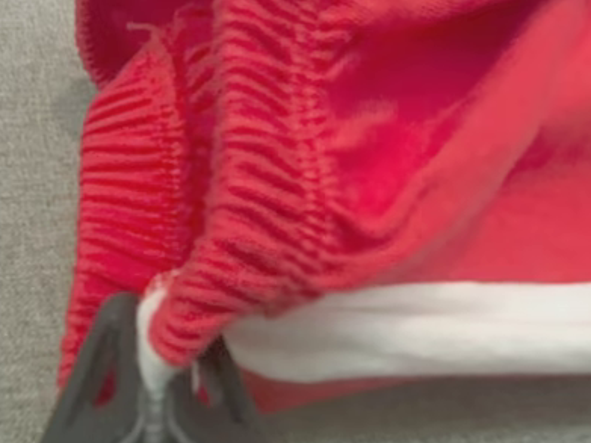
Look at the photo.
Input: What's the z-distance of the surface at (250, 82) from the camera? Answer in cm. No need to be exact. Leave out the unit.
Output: 10
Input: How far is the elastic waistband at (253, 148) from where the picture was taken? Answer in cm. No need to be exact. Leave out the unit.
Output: 10
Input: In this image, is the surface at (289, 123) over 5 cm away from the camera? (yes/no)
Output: Yes
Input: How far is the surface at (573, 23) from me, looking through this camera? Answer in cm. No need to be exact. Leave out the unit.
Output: 16
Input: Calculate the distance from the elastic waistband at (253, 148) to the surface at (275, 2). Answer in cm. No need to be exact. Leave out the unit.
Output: 2
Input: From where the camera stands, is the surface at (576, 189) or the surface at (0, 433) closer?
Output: surface at (0, 433)
